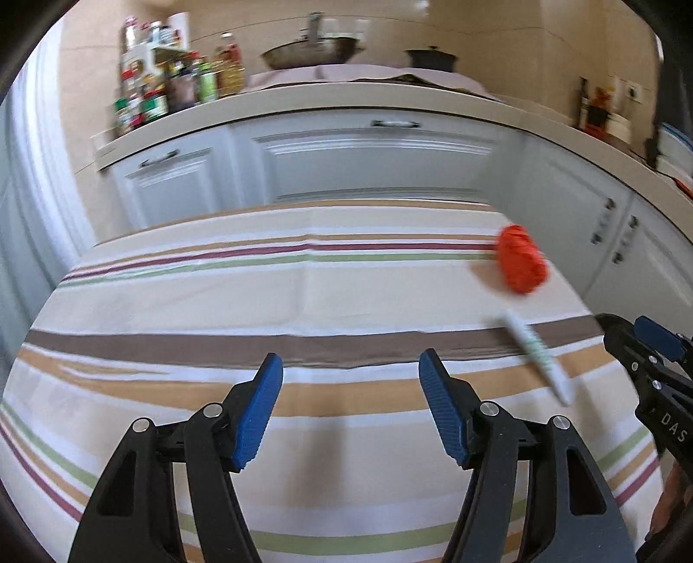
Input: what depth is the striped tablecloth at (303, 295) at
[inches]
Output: Maybe 9.0 in.
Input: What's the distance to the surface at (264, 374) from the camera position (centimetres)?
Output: It's roughly 9.9 cm from the lens.
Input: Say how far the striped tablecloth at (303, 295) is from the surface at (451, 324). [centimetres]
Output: It comes to 12.7 cm.
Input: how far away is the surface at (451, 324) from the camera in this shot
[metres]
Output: Roughly 0.203 m.
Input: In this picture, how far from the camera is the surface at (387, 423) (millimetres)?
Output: It's roughly 146 mm from the lens.
